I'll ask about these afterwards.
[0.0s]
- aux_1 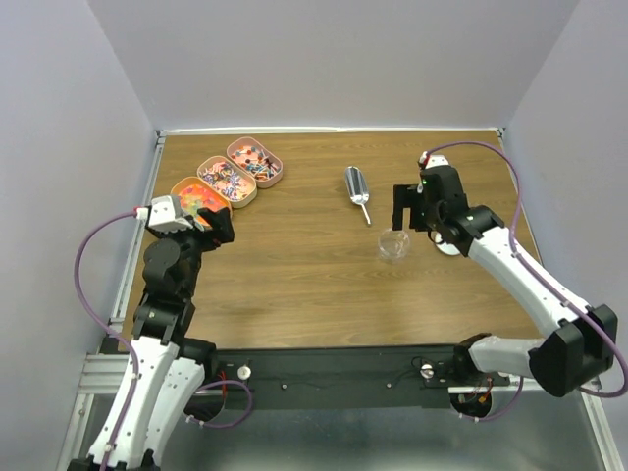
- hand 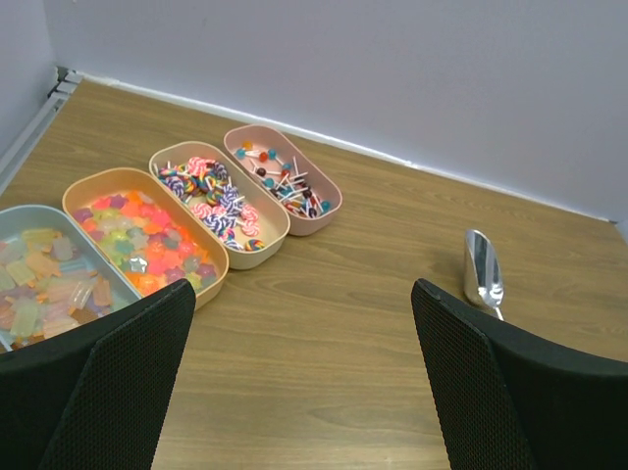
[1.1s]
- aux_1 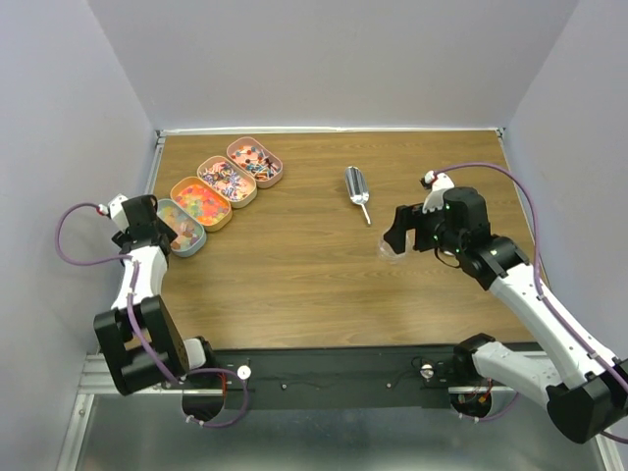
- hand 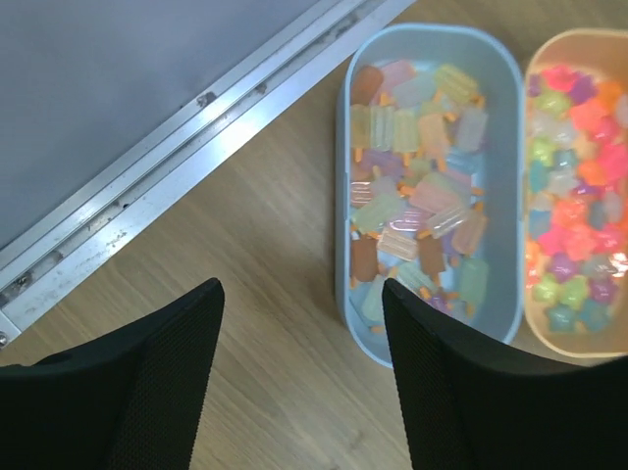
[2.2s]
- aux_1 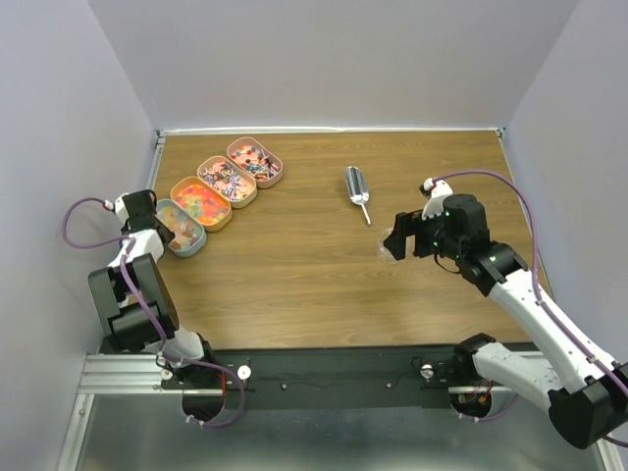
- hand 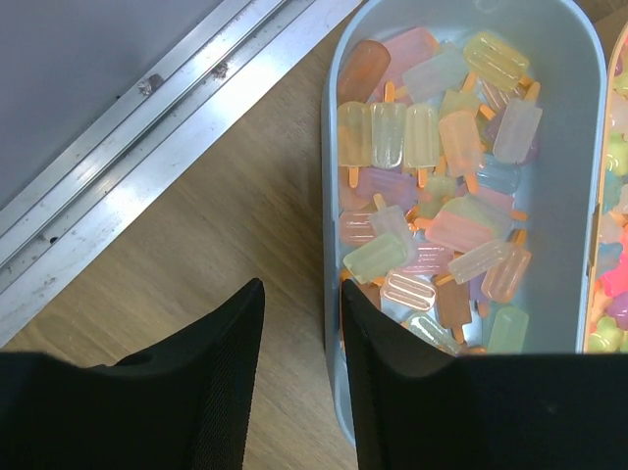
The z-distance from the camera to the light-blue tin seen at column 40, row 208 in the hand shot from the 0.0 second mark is thirty-eight centimetres.
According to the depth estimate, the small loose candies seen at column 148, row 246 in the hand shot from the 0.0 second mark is forty-three centimetres from the camera.
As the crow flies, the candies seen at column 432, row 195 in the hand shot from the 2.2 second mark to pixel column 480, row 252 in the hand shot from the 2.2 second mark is four centimetres.
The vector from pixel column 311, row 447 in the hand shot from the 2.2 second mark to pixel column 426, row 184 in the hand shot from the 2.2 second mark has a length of fifteen centimetres.
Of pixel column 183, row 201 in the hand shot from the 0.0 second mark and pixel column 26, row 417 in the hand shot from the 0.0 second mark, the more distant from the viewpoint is pixel column 183, row 201 in the hand shot from the 0.0 second mark.
